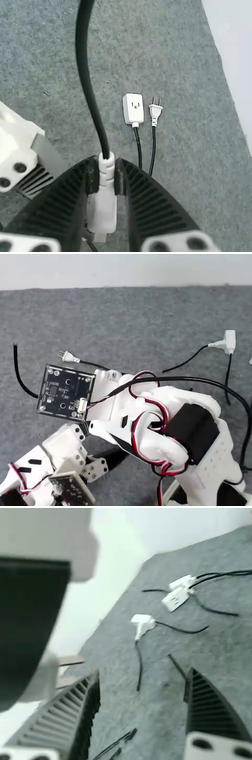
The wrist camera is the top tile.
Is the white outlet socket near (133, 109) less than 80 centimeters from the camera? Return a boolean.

true

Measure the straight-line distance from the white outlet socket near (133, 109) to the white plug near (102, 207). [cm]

27 centimeters

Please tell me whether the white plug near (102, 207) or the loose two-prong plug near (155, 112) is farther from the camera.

the loose two-prong plug

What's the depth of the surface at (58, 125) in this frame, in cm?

35 centimeters

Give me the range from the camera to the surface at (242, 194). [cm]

48 centimeters

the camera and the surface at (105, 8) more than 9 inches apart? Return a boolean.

true

